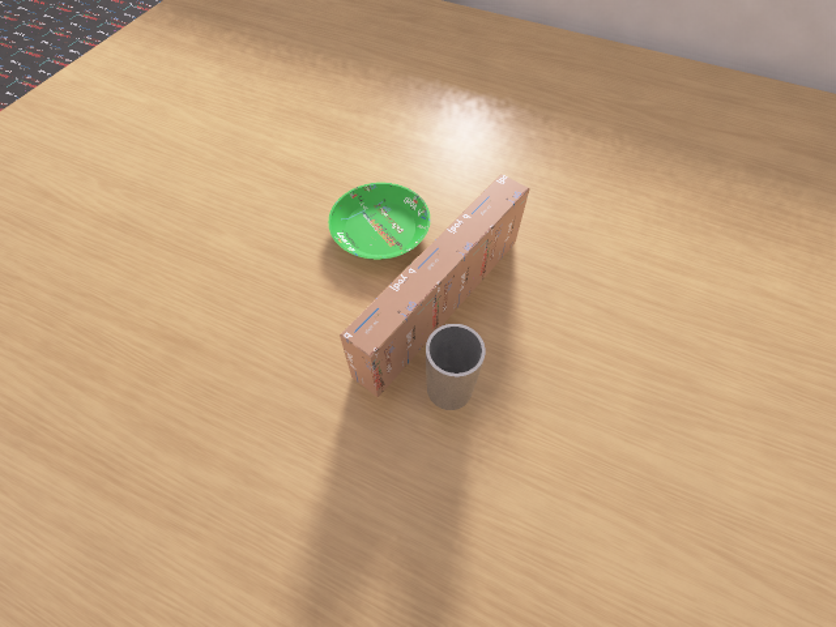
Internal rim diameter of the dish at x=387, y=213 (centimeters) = 9.5 cm
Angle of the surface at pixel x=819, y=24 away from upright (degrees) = 0 deg
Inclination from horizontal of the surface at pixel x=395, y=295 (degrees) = 0 deg
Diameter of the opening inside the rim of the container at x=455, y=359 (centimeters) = 3.6 cm
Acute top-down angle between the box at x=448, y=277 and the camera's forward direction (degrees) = 38 deg
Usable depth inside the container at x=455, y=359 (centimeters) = 6.4 cm
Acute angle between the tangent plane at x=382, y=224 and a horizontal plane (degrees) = 0 deg
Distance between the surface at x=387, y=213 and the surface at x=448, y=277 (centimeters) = 15.2 cm
